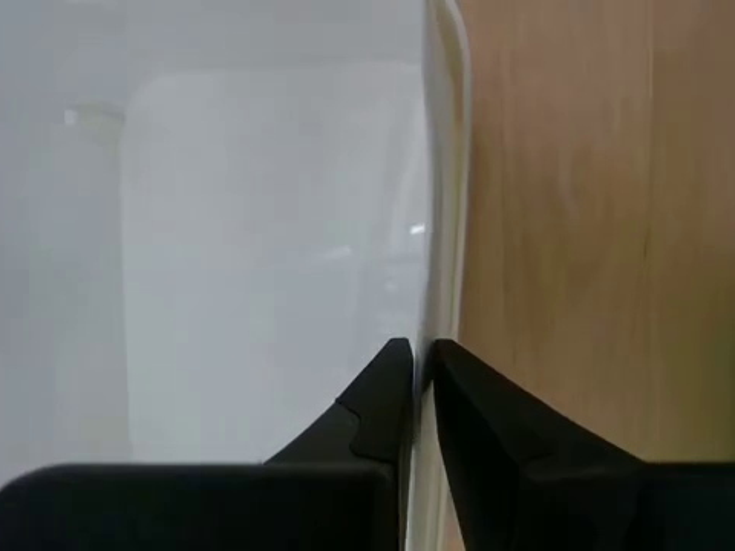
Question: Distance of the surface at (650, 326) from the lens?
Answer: 16.3cm

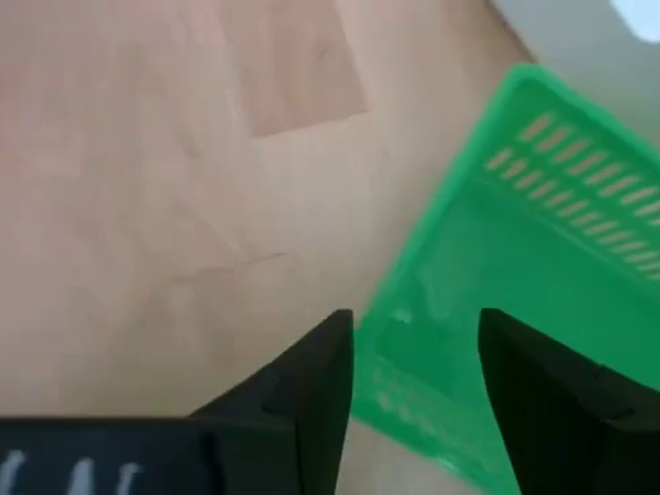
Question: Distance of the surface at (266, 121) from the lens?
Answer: 17.2cm

